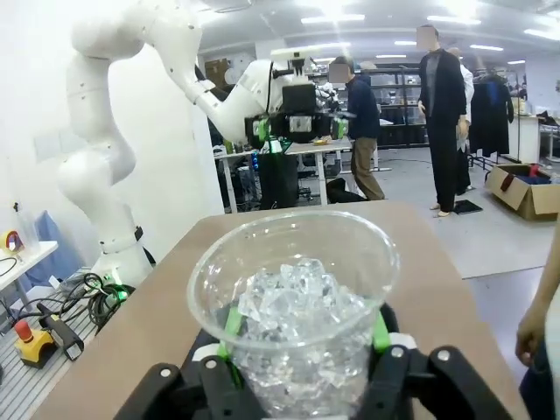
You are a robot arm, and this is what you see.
**How far back from the lens is pixel <195, 135>?**
Approx. 1.70 m

**Depth ordering question: pixel <430, 97> in front of pixel <472, 172> relative to the camera?**
Yes

**camera to pixel <150, 128> distance pls**
Approx. 1.65 m

**Which is closer to the camera if you compare pixel <410, 132> and pixel <351, 193>?**
Pixel <351, 193>

**How much is the distance from pixel <430, 97> to pixel <195, 135>?**
Approx. 2.12 m

**Could you tell me how far apart pixel <472, 172> and pixel <351, 193> really are?**
Approx. 1.99 m

